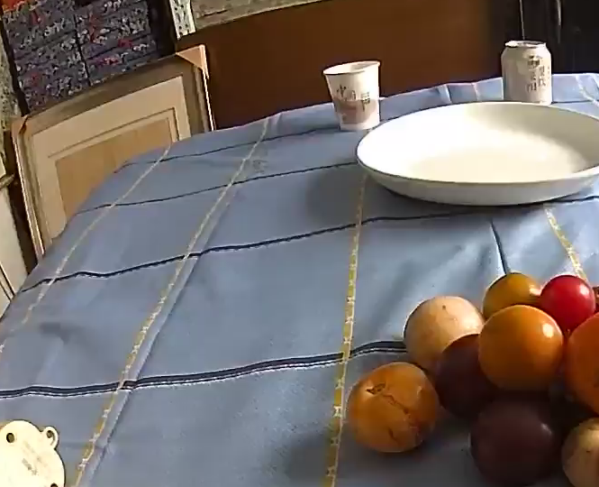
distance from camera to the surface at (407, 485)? 22 centimeters, roughly.
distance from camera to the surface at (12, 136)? 160 centimeters, roughly.
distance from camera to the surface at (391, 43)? 146 centimeters, roughly.
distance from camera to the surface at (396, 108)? 78 centimeters, roughly.
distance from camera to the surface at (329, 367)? 32 centimeters, roughly.
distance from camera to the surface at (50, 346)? 43 centimeters, roughly.
